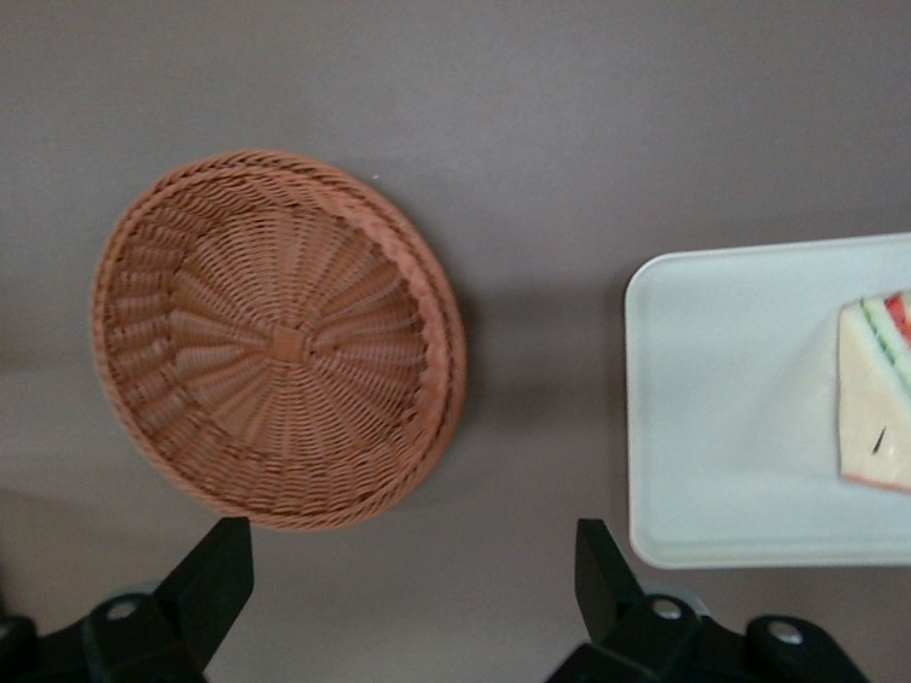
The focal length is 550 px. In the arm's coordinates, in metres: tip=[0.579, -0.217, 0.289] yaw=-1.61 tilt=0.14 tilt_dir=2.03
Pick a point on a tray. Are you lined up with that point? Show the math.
Tray: pixel (726, 400)
Where the gripper would land: (486, 331)
Offset right in the picture ≈ 0.190 m
Offset up in the picture ≈ -0.054 m
Picture right, in the arm's axes = (cos(yaw), sin(yaw)) = (cos(-1.61), sin(-1.61)) = (-0.039, -0.999)
Picture up, in the arm's axes = (-sin(yaw), cos(yaw)) = (0.999, -0.039)
Move = offset right · picture right + offset up · picture up = 0.190 · (-0.039, -0.999) + (-0.054) · (0.999, -0.039) = (-0.061, -0.188) m
Goal = tip + move = (0.579, -0.217) + (-0.061, -0.188) = (0.518, -0.405) m
Length of the move = √((-0.061)² + (-0.188)²) = 0.198 m
Lined up (within 0.02 m)? 0.198 ≥ 0.02, so no
